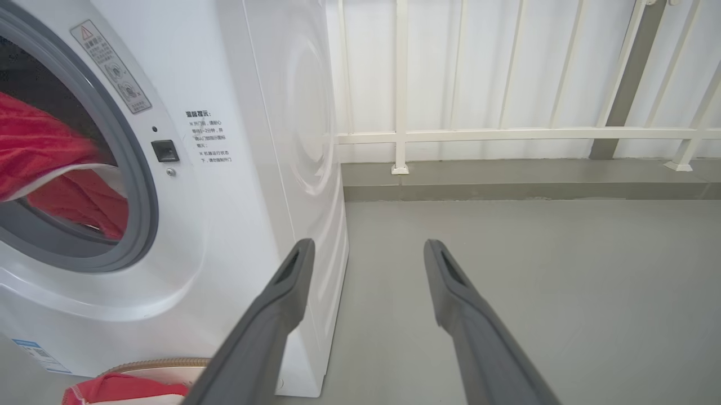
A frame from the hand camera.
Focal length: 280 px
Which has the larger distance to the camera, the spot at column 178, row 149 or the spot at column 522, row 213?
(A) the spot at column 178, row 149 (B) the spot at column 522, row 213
(B) the spot at column 522, row 213
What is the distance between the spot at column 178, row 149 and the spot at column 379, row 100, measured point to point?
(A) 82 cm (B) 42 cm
(A) 82 cm
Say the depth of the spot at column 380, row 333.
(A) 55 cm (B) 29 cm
(A) 55 cm
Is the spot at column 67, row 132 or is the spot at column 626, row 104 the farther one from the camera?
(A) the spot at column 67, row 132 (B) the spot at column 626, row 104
(B) the spot at column 626, row 104
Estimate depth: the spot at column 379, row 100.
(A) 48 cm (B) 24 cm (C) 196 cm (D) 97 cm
(D) 97 cm
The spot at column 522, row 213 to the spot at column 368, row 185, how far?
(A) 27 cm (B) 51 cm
(B) 51 cm
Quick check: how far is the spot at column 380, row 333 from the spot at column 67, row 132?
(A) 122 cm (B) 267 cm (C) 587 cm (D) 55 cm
(D) 55 cm
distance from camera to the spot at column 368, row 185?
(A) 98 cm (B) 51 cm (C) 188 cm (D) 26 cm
(A) 98 cm
